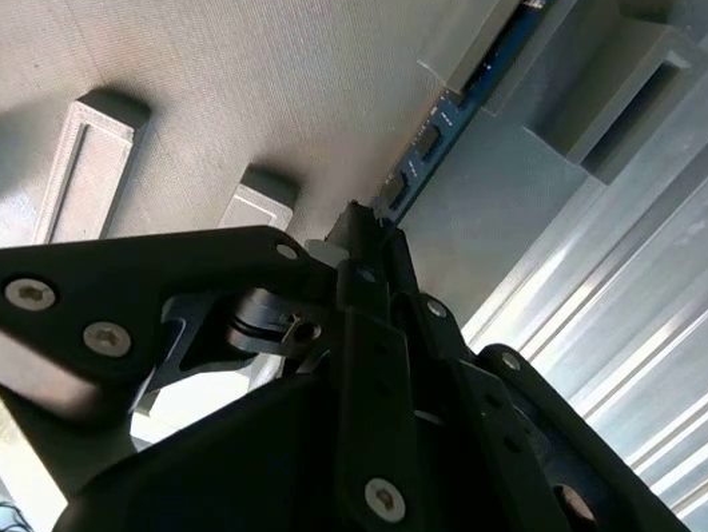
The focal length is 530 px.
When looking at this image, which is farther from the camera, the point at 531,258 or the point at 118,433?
the point at 531,258

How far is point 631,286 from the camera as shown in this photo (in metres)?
0.184

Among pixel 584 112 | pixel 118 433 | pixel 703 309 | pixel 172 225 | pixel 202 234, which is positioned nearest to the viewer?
pixel 118 433

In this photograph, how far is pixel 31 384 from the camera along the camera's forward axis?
0.222ft

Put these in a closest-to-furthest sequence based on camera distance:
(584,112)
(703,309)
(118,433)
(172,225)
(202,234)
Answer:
(118,433) → (202,234) → (584,112) → (172,225) → (703,309)

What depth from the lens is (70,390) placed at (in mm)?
67

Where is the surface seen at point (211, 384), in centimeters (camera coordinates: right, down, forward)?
(-5.5, 4.6, 20.1)

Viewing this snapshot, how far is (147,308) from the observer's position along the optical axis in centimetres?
8.1

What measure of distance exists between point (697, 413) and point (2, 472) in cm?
23.7

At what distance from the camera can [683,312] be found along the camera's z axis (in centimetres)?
19.0

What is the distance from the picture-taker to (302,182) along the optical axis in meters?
0.156

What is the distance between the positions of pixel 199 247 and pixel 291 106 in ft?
0.203

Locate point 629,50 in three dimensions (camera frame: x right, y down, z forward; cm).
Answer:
(6.5, -5.1, 12.7)

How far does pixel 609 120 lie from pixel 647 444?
0.156 metres

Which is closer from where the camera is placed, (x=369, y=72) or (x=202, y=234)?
(x=202, y=234)

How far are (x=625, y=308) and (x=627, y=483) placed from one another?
0.109 meters

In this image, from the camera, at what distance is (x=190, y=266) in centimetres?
9.4

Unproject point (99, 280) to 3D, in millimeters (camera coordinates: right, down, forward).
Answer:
(-40, 2, 82)

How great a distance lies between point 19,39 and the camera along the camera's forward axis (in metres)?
0.135

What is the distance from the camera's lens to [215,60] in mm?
139

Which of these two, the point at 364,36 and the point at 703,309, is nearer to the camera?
the point at 364,36

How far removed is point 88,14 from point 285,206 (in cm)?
7.0

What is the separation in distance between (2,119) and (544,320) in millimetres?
183
